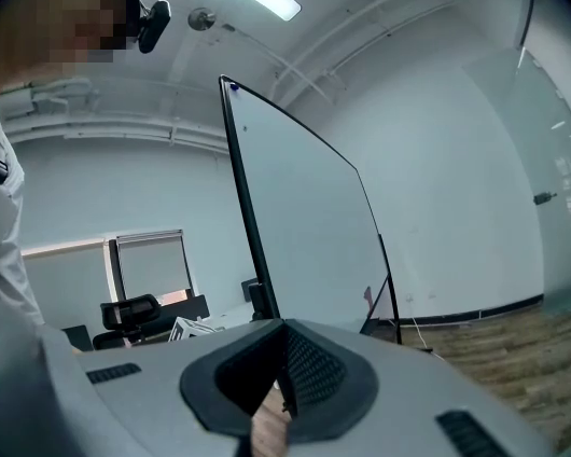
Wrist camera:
- Can you tell how far the spot at (217, 206) is from the camera, in m?
- 2.12 metres
- Between the spot at (334, 134) and the spot at (417, 142), what's the distance, in m?
- 1.02 metres
- Distance from camera: which is greater, the spot at (359, 152) or the spot at (315, 107)?
- the spot at (315, 107)
- What is the range offset of the spot at (204, 211) behind the spot at (417, 142), in m?
- 0.62 metres
- Where along the depth axis is the spot at (334, 134), counting from the camera, in m?
- 1.98 metres
- What depth does the camera see the spot at (353, 124) at, in m?
- 1.81 metres
